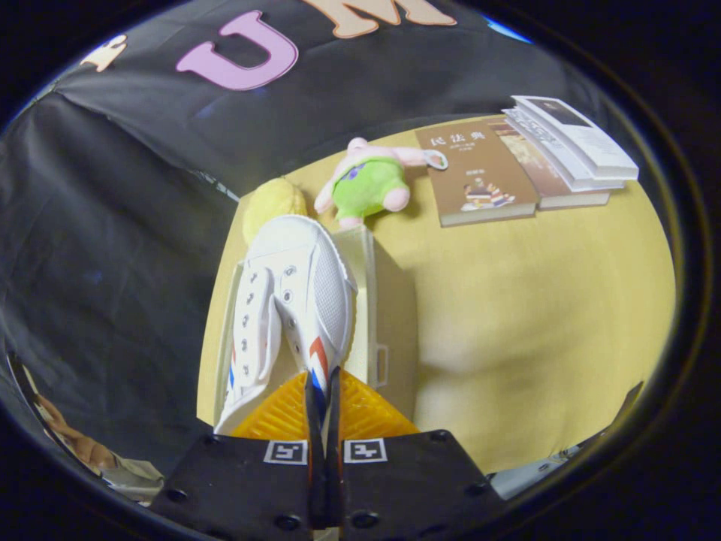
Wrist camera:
distance from the pale storage box seen at (369, 303) to the brown book seen at (478, 176)? Tell me briefly.
Answer:
Best guess: 325 mm.
Work out how far the yellow plush seen at (273, 205) is from the white sneaker seen at (297, 301). Tell me briefly.
Answer:
Around 410 mm, point to point.
Estimate the camera's range to the brown book seen at (478, 176). Tell me briefly.
Answer:
Its depth is about 353 mm.
How far away does the yellow plush seen at (273, 205) sit from the point where this was shot? Tell me briefly.
Answer:
Around 486 mm.
How far does the pale storage box seen at (369, 303) lie from the point of view of this shot? Tell me briefly.
Answer:
Roughly 197 mm from the viewpoint.
What's the distance to the white sneaker seen at (297, 301) from the camera position? Tell me briefly.
Answer:
148 mm or so.
I'm wondering how far the surface at (317, 358) is from the surface at (517, 181). Tell me briefly.
Answer:
Close to 407 mm.
Which one is closer to the lens, the surface at (374, 293) or the surface at (309, 100), in this image? Tell me briefly.
Answer:
It's the surface at (374, 293).
